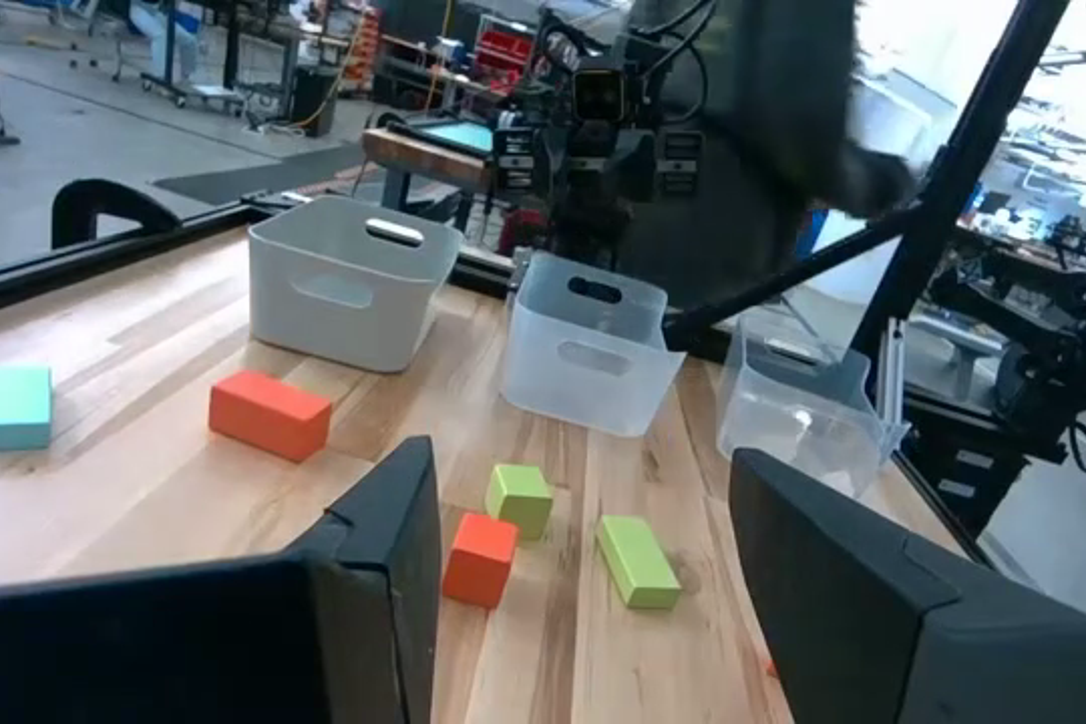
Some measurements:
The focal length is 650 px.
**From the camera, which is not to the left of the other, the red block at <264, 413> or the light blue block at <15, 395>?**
The red block.

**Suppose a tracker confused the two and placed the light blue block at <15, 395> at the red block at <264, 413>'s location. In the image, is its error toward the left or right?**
Right.

